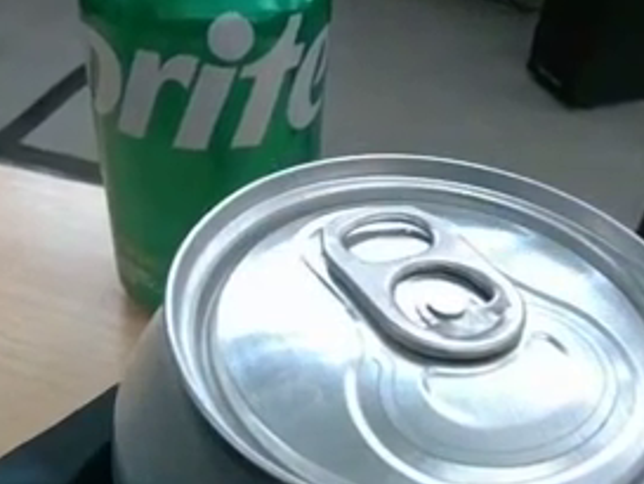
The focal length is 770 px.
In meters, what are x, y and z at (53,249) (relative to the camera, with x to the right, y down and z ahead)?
(-0.095, 0.003, 0.275)

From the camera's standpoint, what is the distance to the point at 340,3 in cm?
261.3

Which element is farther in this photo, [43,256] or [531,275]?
[43,256]

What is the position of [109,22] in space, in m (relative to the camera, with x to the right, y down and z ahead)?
(-0.050, -0.052, 0.187)

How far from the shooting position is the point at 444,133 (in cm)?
203.6

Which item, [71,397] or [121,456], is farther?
[71,397]

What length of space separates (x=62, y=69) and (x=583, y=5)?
1.402 metres

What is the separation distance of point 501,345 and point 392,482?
1.8 cm

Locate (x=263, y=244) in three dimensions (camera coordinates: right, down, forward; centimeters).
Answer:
(-0.7, 0.0, 8.6)

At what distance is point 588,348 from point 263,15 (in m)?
0.132

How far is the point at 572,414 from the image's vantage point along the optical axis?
0.071 metres

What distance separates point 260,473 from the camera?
0.213 feet

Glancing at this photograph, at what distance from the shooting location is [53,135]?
1.859m

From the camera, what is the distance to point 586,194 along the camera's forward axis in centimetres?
186.6

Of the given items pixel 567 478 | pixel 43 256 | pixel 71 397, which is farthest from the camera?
pixel 43 256

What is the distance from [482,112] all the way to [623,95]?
44.3cm

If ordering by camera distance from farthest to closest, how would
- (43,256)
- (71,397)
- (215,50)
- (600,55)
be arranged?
(600,55)
(43,256)
(71,397)
(215,50)

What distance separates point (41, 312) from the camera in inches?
9.85

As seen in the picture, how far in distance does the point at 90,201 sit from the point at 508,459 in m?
0.257

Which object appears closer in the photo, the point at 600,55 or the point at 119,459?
the point at 119,459

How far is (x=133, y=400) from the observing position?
0.081m

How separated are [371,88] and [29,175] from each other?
1938mm

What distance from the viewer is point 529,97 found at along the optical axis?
221.2cm
